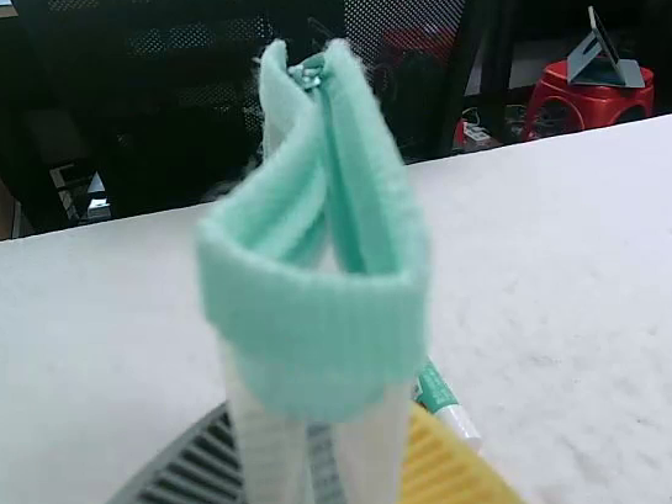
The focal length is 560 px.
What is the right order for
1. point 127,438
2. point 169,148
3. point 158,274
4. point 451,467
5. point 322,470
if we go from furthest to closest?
point 169,148 > point 158,274 > point 127,438 > point 451,467 > point 322,470

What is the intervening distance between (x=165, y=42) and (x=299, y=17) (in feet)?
0.442

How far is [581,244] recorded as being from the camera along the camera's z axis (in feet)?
1.383

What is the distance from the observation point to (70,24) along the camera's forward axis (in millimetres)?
495

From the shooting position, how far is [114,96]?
0.560 metres

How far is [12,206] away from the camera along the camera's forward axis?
128.8cm

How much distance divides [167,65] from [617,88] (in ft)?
4.631

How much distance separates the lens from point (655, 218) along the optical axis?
451 mm

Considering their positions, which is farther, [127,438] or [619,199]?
[619,199]

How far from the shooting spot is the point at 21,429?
1.006 feet

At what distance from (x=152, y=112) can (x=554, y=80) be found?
144.8cm

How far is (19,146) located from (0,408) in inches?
42.42

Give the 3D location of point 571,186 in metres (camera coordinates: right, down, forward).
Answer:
(0.207, -0.057, 0.488)

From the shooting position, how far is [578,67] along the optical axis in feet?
5.294

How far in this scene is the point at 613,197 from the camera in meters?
0.476

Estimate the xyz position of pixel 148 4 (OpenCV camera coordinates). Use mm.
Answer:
(-167, -220, 506)

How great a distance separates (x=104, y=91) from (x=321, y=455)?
561 millimetres

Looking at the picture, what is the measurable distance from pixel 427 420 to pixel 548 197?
0.401 metres

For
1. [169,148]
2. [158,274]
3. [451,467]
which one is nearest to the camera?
[451,467]

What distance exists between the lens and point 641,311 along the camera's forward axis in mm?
364

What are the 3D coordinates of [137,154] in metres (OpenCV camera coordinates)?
(-0.216, -0.106, 0.615)

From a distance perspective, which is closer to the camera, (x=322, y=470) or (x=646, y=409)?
(x=322, y=470)

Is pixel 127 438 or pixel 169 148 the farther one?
pixel 169 148
